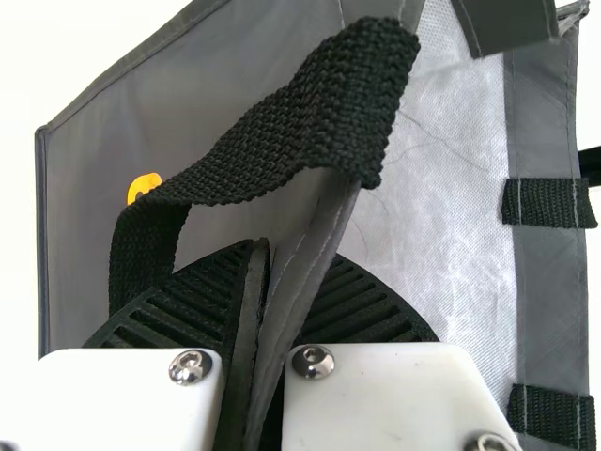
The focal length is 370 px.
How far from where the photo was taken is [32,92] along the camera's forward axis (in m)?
0.39

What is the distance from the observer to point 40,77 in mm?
396

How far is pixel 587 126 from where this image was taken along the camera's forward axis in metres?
0.31

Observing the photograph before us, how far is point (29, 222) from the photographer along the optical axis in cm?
37.8

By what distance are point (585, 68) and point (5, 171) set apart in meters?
0.55

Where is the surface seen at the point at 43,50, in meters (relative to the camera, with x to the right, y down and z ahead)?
(-0.283, -0.192, 0.401)

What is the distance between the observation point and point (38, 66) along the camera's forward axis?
0.40 m

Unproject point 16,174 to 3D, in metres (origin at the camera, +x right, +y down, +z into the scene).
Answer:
(-0.294, -0.052, 0.377)

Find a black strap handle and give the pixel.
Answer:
(310, 113)

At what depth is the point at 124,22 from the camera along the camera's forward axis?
1.470ft

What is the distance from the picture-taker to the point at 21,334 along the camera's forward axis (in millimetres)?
363

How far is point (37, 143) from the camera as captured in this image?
0.38 m
